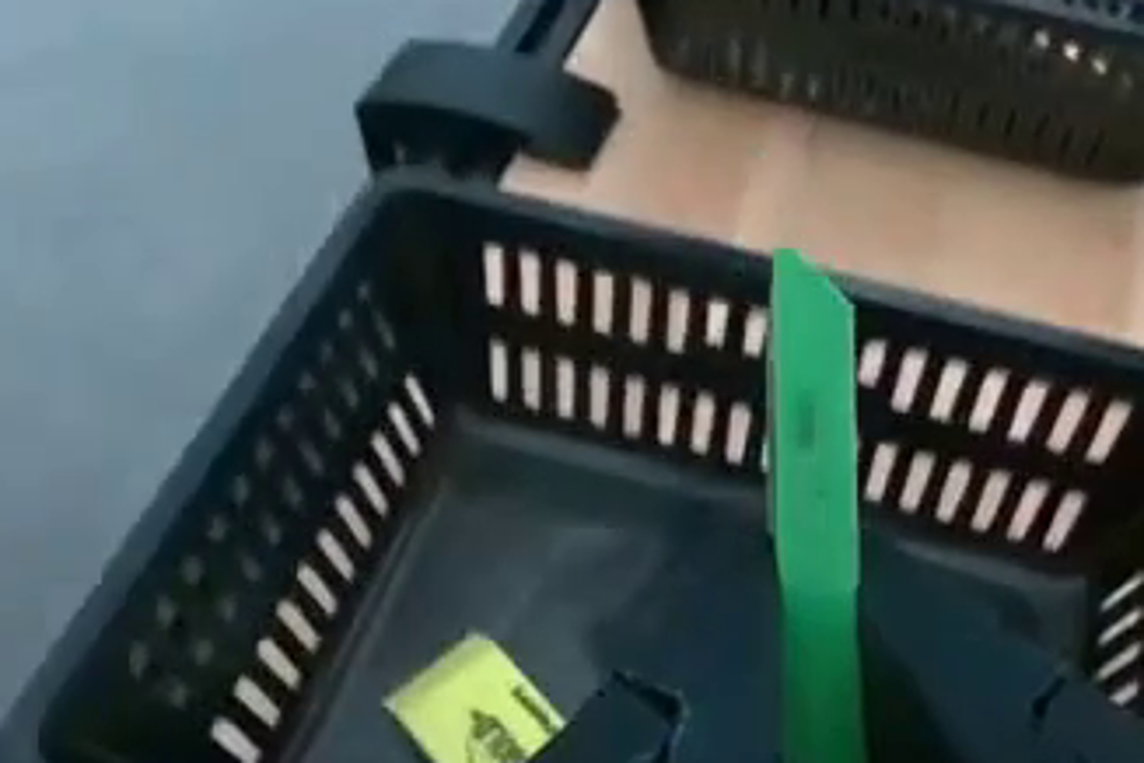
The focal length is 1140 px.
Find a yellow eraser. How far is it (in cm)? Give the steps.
Pixel: (467, 708)
Edges: (425, 755), (523, 675)
Size in the image = √((523 - 425)² + (755 - 675)²) = 127 px
Physical size ≈ 2.1 cm
Distance from the camera = focal length × physical size / size in the image = 1140 × 2.1 / 127 = 18.9 cm
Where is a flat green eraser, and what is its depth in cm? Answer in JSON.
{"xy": [806, 516], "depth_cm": 10.0}
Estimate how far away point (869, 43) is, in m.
0.274
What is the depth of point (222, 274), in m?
1.354
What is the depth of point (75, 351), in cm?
127.7
